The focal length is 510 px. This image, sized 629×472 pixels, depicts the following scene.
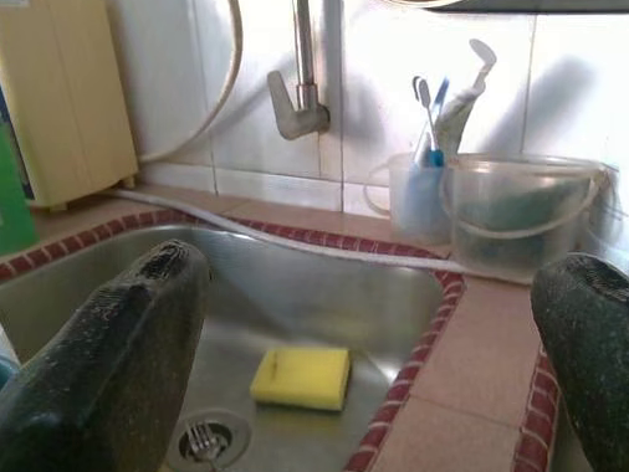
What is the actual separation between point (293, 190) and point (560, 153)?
0.302 metres

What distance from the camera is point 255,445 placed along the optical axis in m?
0.475

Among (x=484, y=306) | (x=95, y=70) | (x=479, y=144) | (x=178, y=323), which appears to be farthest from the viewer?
(x=95, y=70)

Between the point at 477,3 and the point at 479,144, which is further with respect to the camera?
the point at 479,144

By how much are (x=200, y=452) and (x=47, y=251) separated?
26.4 cm

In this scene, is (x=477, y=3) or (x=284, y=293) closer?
(x=477, y=3)

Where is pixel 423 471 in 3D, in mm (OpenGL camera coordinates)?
(53, -115, -240)

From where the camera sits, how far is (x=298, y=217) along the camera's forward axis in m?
0.583

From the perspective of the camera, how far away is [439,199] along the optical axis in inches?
18.30

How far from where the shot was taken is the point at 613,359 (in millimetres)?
70

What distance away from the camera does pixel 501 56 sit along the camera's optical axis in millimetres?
454

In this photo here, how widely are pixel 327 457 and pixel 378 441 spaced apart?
8.41 inches

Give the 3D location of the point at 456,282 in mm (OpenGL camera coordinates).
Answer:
(121, -39, -418)

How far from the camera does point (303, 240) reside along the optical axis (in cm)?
53.0

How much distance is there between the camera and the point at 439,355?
1.068 feet

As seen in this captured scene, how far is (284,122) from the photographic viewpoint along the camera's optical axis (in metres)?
0.508

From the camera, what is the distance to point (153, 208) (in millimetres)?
635

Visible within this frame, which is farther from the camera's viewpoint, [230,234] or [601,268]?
[230,234]

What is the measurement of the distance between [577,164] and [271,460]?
377mm

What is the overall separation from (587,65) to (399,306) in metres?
0.270

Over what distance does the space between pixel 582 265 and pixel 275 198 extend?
562 mm

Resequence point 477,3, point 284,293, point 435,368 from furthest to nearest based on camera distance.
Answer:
point 284,293
point 477,3
point 435,368

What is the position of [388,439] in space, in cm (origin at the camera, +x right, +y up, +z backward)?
(3.9, -10.8, -26.1)
